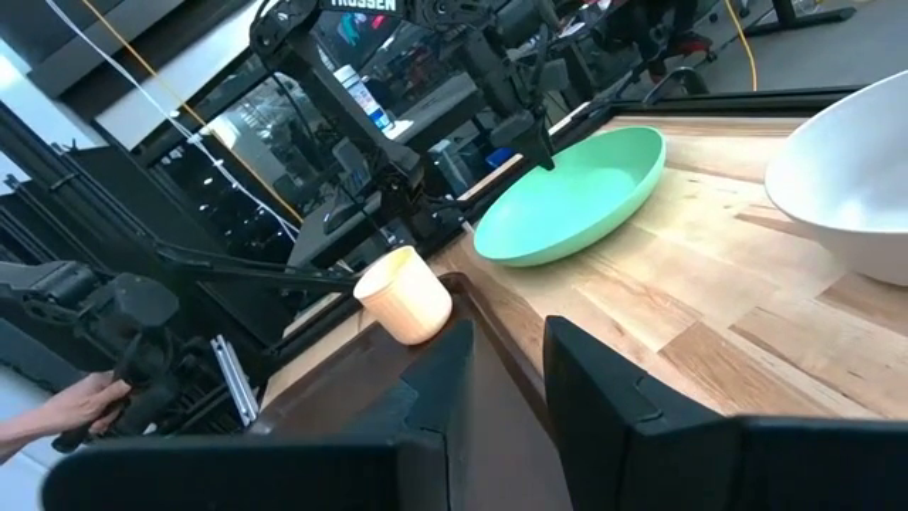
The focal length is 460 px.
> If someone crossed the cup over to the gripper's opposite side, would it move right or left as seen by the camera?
right
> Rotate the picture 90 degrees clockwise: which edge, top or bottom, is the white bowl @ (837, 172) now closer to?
bottom
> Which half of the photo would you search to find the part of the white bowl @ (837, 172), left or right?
right
